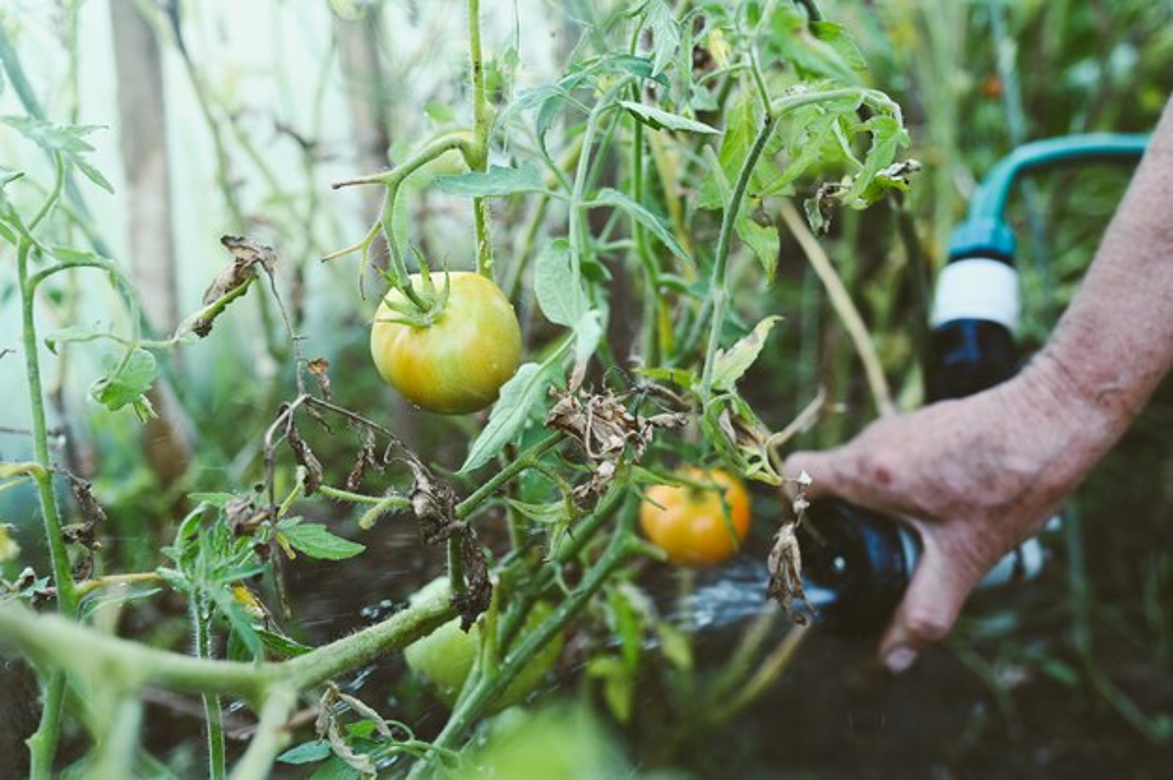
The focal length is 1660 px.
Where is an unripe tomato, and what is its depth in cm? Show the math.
Position in the image: (463, 649)
Opposite edges: (403, 655), (557, 659)
Size in pixels = sqrt((557 - 403)**2 + (659 - 655)**2) = 154 px
True size ~ 7.8 cm
Distance from the camera = focal length * true size / size in pixels = 1660 * 7.8 / 154 = 84.1 cm
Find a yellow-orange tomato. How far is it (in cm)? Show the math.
Position in the image: (450, 347)
Opposite edges: (379, 372), (516, 323)
Size in pixels = sqrt((516 - 379)**2 + (372 - 323)**2) = 145 px
True size ~ 6.2 cm
Distance from the camera = focal length * true size / size in pixels = 1660 * 6.2 / 145 = 71.0 cm
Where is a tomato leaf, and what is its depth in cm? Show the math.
Position in the image: (566, 299)
Opposite edges: (544, 248), (589, 359)
Size in pixels = sqrt((589 - 544)**2 + (359 - 248)**2) = 120 px
True size ~ 4.9 cm
Distance from the camera = focal length * true size / size in pixels = 1660 * 4.9 / 120 = 67.8 cm
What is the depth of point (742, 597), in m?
1.252
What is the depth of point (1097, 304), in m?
0.963
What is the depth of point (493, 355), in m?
0.714
